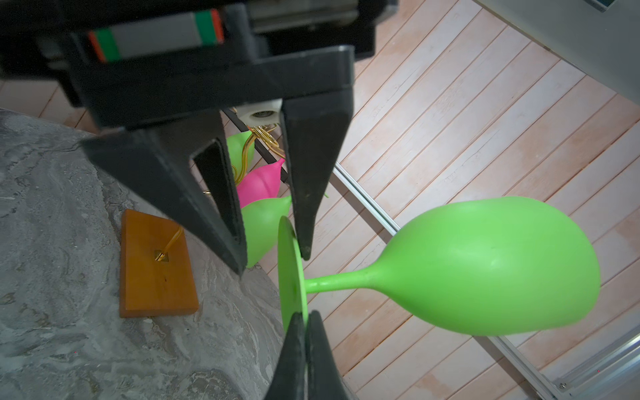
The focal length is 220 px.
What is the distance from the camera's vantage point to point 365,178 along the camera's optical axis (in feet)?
2.203

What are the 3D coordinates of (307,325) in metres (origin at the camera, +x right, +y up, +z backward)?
(0.001, -0.045, -0.083)

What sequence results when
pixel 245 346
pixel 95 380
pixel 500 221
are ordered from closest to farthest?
pixel 500 221 → pixel 95 380 → pixel 245 346

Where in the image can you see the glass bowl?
[485,270]

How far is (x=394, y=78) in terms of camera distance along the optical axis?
2.186 ft

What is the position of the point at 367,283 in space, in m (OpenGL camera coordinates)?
(0.035, -0.045, -0.122)

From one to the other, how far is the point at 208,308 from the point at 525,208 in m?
0.508

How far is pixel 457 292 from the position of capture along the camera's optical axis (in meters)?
0.111

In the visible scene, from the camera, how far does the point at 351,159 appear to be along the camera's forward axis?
686mm

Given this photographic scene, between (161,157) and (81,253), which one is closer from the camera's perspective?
(161,157)

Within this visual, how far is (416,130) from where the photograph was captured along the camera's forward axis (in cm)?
64.1

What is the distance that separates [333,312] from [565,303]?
626 millimetres

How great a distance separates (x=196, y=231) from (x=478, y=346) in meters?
0.759

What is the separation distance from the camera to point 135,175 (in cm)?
6.5

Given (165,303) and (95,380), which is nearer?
(95,380)

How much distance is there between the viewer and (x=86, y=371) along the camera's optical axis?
268 millimetres

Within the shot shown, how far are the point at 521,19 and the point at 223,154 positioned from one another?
0.890m

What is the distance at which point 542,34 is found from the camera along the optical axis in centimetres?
57.7
